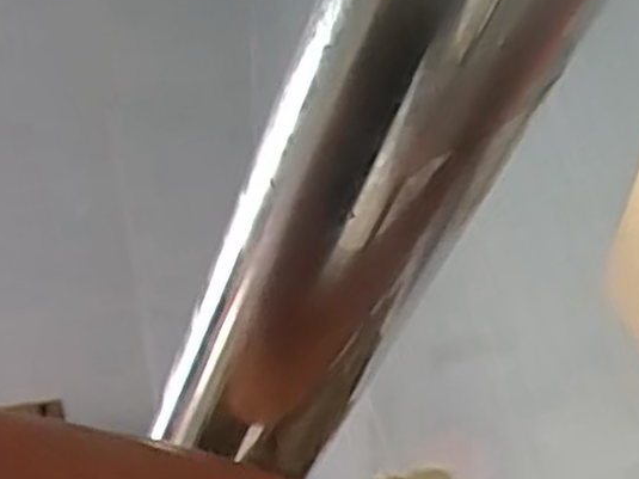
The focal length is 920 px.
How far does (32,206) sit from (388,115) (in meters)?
0.238

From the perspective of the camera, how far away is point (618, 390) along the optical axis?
54.4 cm

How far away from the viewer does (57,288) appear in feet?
1.522

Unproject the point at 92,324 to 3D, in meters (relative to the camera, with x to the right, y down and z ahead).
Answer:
(-0.122, 0.046, 0.481)

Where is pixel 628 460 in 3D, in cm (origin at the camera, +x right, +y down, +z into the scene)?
(17.4, 12.7, 54.4)

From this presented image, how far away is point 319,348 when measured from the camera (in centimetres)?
29.6

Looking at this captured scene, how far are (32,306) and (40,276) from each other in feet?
0.063

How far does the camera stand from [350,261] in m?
0.274

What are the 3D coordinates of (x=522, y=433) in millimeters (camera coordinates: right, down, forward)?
(120, 117, 565)

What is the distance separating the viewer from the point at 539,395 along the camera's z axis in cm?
56.2

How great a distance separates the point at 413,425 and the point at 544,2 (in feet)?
1.305

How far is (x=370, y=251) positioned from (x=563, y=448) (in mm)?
334

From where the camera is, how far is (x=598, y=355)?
54.8cm

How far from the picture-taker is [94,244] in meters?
0.453

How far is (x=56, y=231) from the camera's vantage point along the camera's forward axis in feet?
1.445

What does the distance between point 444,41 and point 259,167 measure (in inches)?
2.76

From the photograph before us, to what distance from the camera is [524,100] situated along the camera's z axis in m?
0.234

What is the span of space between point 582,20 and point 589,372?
36.3cm
